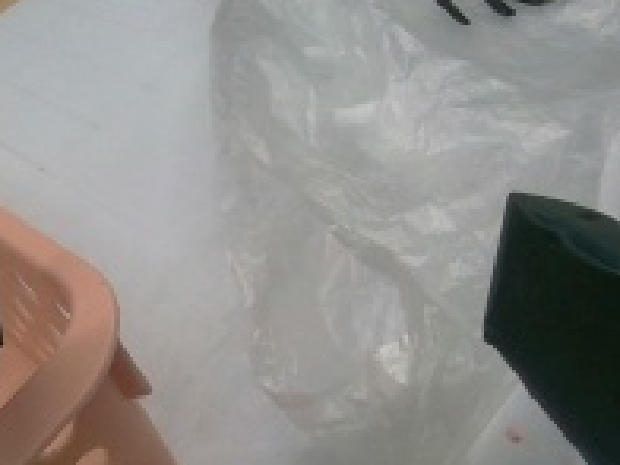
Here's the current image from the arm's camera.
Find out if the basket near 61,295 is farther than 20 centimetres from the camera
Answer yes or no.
no

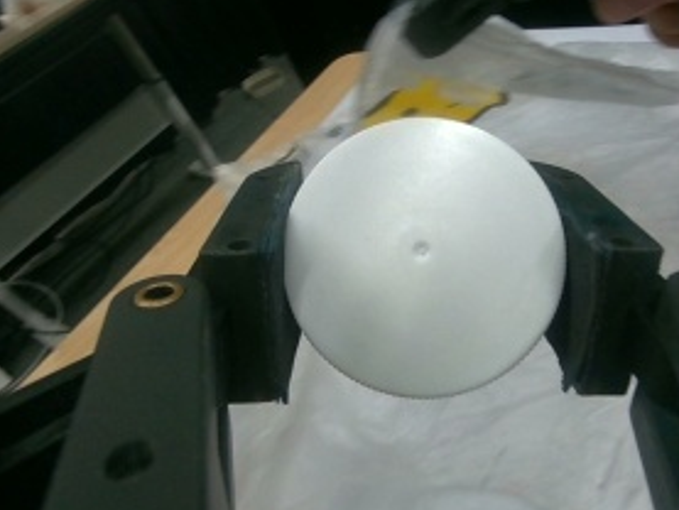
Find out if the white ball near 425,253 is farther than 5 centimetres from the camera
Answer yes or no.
yes

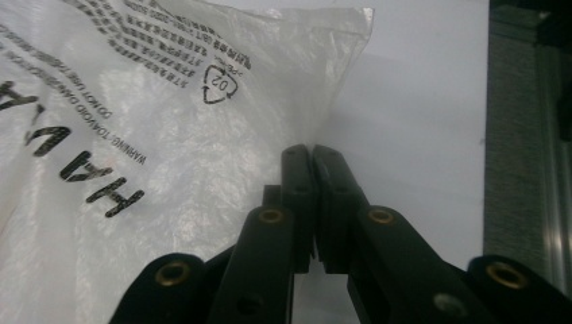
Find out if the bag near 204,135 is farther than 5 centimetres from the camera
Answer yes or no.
yes

